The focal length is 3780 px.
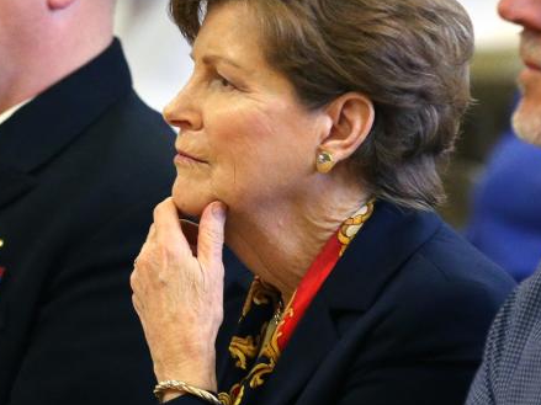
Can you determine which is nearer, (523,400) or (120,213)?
(523,400)

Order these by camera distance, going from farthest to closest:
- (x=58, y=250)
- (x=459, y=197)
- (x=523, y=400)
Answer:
(x=459, y=197) > (x=58, y=250) > (x=523, y=400)

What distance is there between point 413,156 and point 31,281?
568mm

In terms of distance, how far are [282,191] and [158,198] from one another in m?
0.58

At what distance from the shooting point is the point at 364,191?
4196 millimetres

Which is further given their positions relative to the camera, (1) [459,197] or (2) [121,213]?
(1) [459,197]

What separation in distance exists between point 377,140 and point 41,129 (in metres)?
0.80

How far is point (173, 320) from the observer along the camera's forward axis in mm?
4058

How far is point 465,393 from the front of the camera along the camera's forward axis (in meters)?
4.01

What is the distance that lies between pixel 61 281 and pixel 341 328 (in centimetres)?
59

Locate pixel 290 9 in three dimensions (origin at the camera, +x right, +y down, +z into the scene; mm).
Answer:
(21, -209, 4071)

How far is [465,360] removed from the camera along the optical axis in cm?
402

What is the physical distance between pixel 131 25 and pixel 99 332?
4.04 m

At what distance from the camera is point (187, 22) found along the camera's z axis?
4395 mm

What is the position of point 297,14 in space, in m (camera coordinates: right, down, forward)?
(0.03, -0.20, 4.06)

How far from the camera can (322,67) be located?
4.05 m

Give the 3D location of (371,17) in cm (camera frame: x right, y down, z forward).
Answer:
(11, -20, 404)

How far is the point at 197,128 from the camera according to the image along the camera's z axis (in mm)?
4167

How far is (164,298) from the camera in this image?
13.4 feet

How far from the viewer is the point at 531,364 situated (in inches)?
145

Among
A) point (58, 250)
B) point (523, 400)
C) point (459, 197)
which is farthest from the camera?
point (459, 197)

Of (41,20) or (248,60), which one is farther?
(41,20)

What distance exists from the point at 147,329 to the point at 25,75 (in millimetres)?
858
